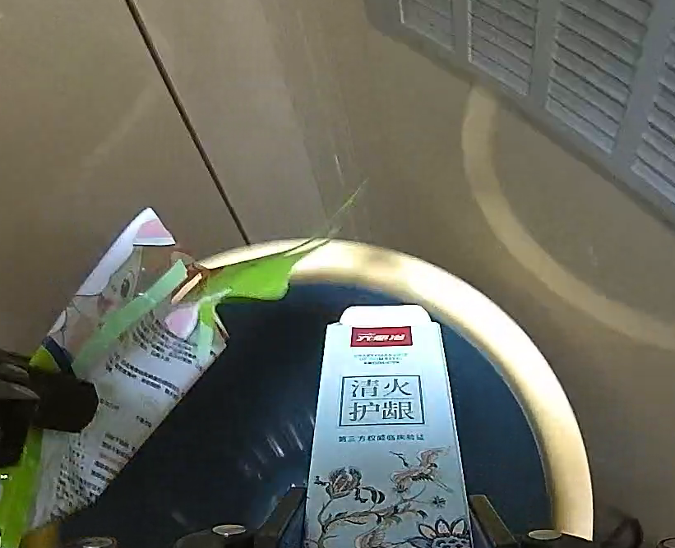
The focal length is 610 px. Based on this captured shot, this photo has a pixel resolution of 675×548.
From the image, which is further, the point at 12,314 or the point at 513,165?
the point at 12,314

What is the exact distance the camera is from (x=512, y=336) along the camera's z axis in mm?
289

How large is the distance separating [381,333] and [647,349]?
13.1 centimetres

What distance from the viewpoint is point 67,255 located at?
371mm

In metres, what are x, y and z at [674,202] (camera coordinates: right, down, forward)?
(0.106, -0.026, 0.175)

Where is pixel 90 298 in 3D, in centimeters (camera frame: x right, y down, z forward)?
(-8.7, 0.7, 20.6)

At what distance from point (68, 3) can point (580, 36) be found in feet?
0.795

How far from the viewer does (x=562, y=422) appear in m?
0.264

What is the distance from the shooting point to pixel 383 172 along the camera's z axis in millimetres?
357

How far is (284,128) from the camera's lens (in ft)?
1.403

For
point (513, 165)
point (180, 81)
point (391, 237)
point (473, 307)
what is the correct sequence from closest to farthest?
point (513, 165) < point (473, 307) < point (180, 81) < point (391, 237)

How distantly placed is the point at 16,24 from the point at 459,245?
0.262 m

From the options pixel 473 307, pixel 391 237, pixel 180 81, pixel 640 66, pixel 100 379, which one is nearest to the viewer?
pixel 640 66

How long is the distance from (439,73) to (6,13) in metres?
0.209

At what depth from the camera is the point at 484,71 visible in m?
0.219

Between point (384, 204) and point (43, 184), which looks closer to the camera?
point (43, 184)

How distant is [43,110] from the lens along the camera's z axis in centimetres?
29.9

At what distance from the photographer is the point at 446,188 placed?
304mm

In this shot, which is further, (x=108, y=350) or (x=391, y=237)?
(x=391, y=237)

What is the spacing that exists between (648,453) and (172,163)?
1.089 feet

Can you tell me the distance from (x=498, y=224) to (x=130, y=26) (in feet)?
0.724

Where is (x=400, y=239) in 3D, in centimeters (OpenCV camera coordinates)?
(4.1, -2.3, 39.8)

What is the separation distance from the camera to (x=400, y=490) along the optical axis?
0.121 m
